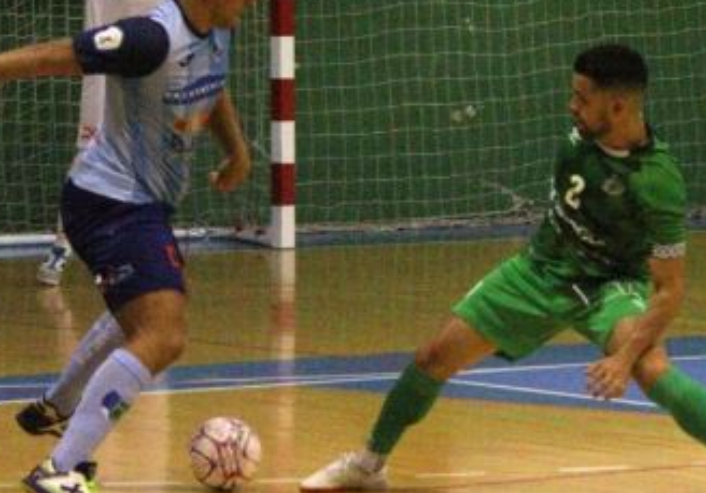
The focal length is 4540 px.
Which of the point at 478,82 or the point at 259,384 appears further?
the point at 478,82

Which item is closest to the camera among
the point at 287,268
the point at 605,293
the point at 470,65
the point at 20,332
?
the point at 605,293

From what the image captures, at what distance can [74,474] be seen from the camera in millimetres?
13329

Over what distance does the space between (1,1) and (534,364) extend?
1007 centimetres

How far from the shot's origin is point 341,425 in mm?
17223

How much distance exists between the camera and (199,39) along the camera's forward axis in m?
13.8

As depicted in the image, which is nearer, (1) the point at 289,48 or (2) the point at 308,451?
(2) the point at 308,451

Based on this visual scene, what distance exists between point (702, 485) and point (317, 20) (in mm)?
17583

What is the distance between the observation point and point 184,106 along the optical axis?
1388 centimetres

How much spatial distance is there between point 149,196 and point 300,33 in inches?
720

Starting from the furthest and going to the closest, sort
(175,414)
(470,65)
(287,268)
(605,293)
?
(470,65)
(287,268)
(175,414)
(605,293)

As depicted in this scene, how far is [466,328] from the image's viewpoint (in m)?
14.4

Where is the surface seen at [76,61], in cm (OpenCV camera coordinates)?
(-81, -54, 1323)

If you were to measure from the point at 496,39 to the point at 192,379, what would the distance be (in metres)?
14.2

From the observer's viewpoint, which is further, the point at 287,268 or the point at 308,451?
the point at 287,268

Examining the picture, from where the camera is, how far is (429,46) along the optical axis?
33070 mm

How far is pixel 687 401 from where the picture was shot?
45.0 feet

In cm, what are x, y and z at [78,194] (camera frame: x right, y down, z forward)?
(-85, -16, 1402)

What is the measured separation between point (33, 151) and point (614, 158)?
649 inches

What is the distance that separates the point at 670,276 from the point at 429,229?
19.0 meters

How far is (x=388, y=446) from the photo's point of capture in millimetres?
14603

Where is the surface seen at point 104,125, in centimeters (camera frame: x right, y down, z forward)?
(-77, -37, 1401)

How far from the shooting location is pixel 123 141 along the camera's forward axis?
13.9 metres
